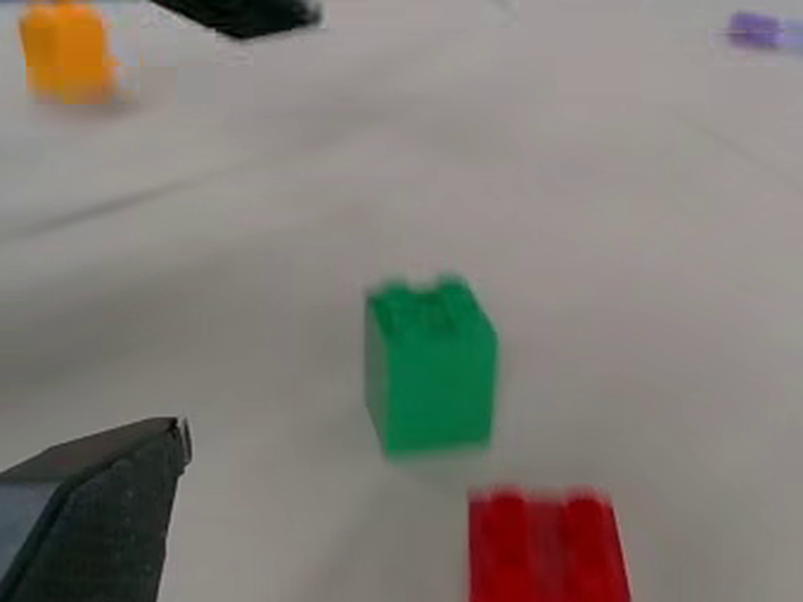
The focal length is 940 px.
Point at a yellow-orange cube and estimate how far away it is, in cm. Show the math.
Location: (67, 48)
Edges: (25, 59), (109, 46)
Span in the image = sqrt((109 - 25)^2 + (59 - 46)^2) = 85 px
Real span ≈ 4.2 cm
Distance from the camera = focal length * real span / span in the image = 940 * 4.2 / 85 = 46.4 cm
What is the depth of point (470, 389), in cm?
25.6
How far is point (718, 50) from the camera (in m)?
0.652
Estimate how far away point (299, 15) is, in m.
0.265
